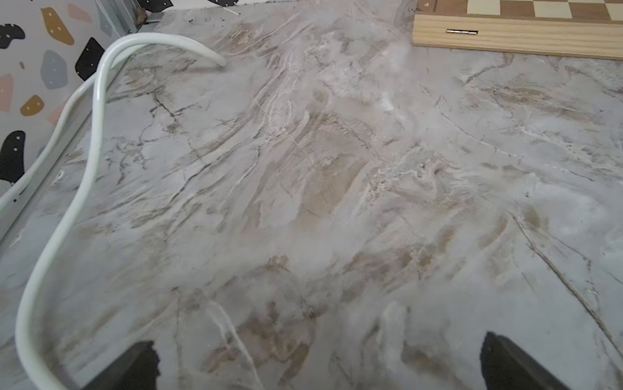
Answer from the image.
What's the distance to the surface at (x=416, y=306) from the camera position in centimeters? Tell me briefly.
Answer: The surface at (x=416, y=306) is at a depth of 16.8 centimeters.
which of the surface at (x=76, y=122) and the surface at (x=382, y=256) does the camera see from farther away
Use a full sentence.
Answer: Of the surface at (x=76, y=122) and the surface at (x=382, y=256), the one sitting further away is the surface at (x=76, y=122).
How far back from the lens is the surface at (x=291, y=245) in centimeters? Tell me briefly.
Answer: The surface at (x=291, y=245) sits 19.5 centimeters from the camera.
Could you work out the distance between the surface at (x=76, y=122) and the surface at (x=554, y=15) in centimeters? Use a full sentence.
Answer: The direct distance between the surface at (x=76, y=122) and the surface at (x=554, y=15) works out to 41.1 centimeters.
